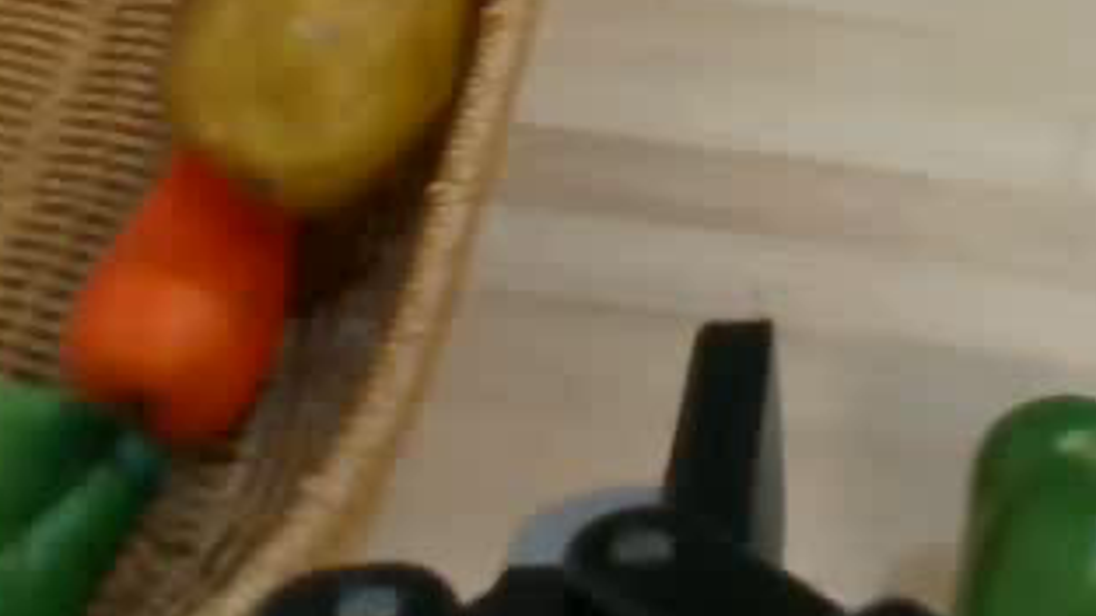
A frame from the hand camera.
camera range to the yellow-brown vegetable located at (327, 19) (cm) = 44
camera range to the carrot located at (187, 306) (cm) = 43
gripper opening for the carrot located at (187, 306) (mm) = 39
